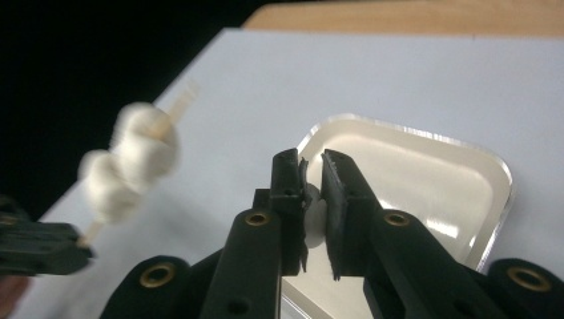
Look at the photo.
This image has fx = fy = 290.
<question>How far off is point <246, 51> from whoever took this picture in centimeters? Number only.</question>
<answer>44.1</answer>
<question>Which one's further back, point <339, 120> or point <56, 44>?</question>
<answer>point <56, 44></answer>
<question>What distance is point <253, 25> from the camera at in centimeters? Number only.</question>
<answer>52.6</answer>
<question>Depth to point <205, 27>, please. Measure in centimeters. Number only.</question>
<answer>80.4</answer>
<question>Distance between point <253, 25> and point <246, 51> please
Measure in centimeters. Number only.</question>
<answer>11.5</answer>
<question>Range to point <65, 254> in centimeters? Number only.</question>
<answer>14.6</answer>
